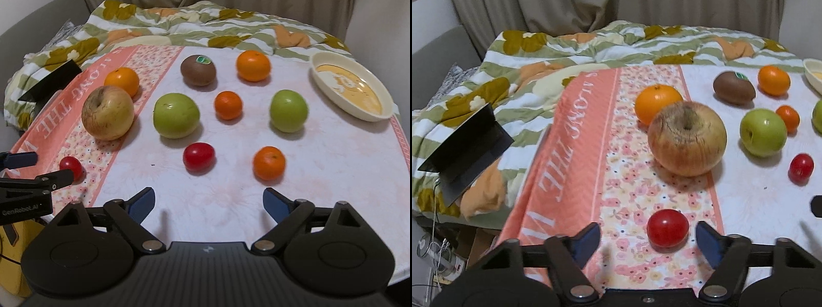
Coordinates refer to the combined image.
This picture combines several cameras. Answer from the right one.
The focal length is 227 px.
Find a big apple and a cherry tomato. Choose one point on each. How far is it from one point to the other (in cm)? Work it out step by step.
Big apple: pixel (688, 138), depth ~ 18.3 cm
Cherry tomato: pixel (668, 228), depth ~ 16.5 cm
Gap across the image ~ 7.3 cm
Depth gap = 18.3 - 16.5 = 1.8 cm
Straight-line distance = sqrt(gap across the image**2 + depth gap**2) = sqrt(7.3**2 + 1.8**2) = 7.5 cm
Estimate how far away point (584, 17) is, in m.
1.110
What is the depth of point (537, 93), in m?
0.667
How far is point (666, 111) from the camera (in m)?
0.197
